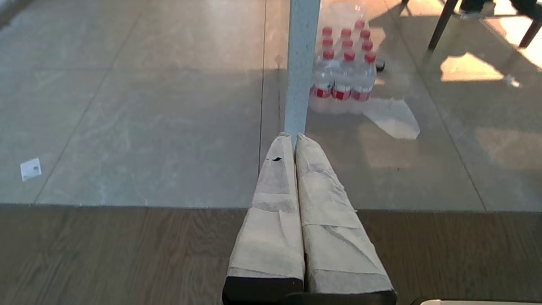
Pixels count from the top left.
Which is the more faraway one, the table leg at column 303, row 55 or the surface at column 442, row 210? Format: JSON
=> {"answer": "surface at column 442, row 210"}
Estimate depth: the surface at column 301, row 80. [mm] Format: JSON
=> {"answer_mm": 532}
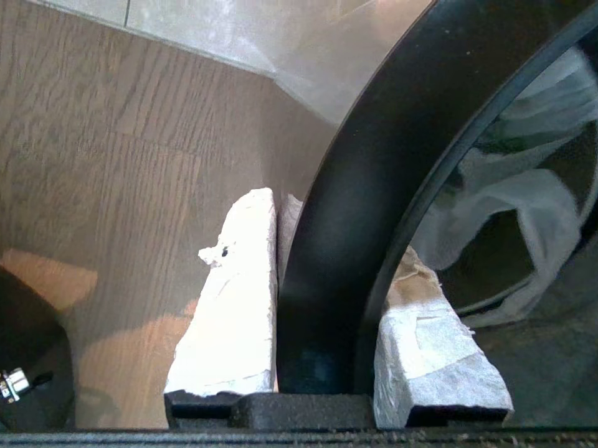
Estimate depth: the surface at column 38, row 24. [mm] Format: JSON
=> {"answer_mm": 497}
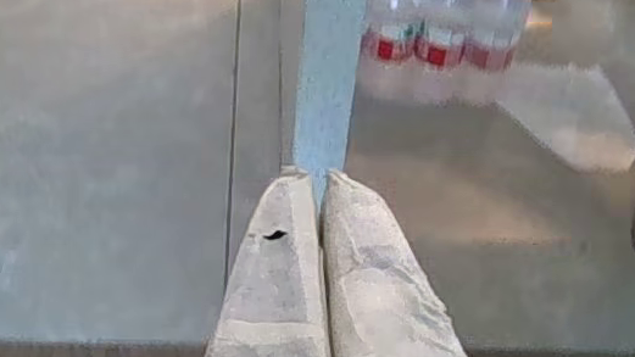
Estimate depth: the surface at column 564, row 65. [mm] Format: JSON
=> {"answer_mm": 1168}
